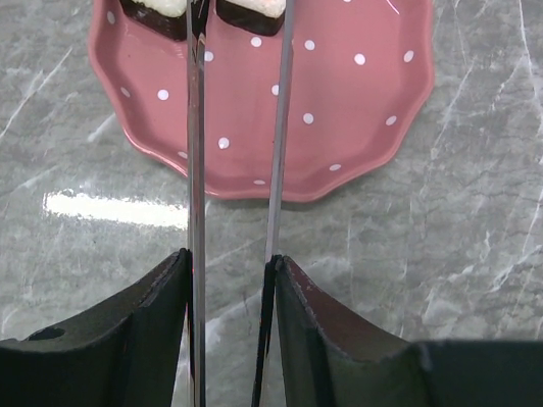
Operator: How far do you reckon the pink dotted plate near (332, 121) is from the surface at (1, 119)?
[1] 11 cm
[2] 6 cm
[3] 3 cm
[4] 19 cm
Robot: 4
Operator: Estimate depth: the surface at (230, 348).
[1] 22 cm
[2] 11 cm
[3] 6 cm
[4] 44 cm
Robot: 1
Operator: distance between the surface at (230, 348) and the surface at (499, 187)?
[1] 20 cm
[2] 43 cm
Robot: 1
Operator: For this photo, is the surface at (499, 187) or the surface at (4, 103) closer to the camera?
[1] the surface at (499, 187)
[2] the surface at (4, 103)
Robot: 2
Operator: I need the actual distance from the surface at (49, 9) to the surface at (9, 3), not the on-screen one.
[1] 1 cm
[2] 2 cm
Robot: 2
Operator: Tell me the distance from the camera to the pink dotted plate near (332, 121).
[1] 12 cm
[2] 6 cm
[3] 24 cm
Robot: 3
